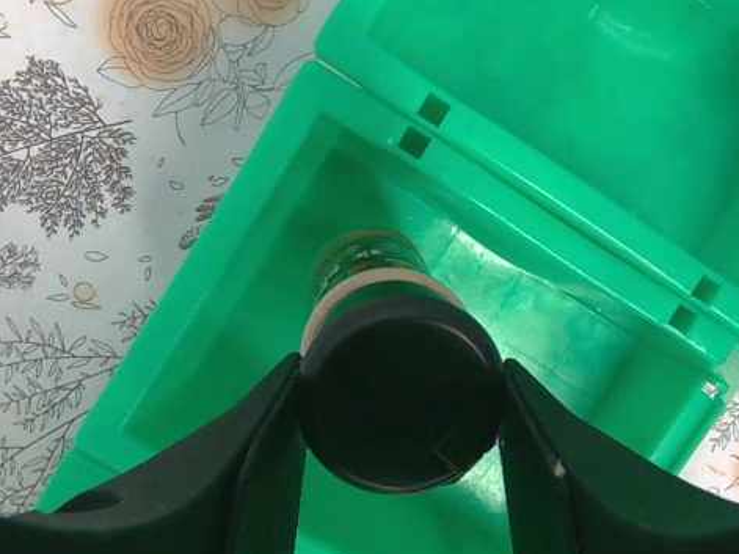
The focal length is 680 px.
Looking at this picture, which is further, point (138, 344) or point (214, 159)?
point (214, 159)

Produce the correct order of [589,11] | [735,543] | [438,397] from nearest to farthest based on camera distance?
[735,543] < [438,397] < [589,11]

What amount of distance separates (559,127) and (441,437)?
16.0 cm

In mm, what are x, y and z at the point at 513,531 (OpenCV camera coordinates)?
(25, 44, 115)

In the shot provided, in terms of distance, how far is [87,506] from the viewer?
74mm

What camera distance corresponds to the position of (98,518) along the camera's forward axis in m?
0.063

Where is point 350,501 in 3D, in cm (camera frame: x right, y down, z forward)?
(-0.6, 7.4, 22.1)

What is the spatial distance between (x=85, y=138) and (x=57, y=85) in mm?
21

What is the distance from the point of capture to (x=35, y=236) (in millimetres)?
255

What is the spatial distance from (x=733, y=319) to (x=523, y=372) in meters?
0.087

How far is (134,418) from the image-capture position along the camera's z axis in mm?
182

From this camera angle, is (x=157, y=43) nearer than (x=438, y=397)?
No

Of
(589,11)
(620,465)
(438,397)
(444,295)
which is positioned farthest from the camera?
(589,11)

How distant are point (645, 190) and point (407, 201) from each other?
9.2 cm

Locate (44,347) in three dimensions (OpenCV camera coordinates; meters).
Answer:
(-0.121, 0.026, 0.260)

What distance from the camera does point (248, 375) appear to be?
259mm

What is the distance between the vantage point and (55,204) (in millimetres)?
254

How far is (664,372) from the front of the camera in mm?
237

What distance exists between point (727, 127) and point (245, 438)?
9.19 inches

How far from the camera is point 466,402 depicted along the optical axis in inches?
5.01

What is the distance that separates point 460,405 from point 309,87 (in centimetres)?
9.3

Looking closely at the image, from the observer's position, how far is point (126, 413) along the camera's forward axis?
0.181 m

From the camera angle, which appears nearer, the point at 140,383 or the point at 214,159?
the point at 140,383
